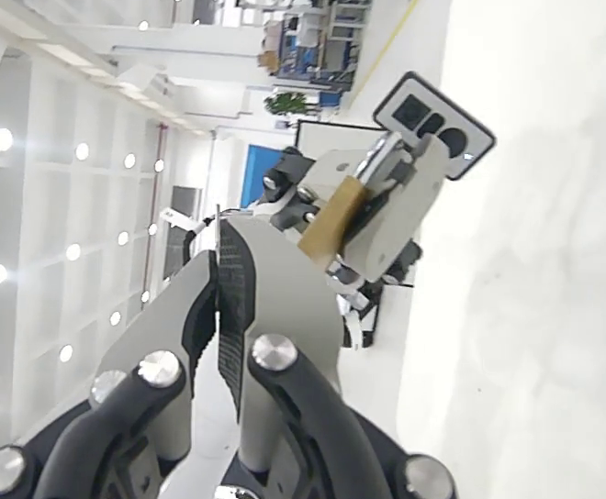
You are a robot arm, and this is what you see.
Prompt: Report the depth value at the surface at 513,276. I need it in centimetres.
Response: 38.6cm

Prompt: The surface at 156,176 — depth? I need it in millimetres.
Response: 6242mm

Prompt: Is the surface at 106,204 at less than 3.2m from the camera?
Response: No

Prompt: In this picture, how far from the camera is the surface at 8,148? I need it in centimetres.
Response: 344.6cm

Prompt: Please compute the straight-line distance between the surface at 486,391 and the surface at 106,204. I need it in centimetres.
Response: 567.2cm

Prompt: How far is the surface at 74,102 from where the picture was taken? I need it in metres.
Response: 4.302m

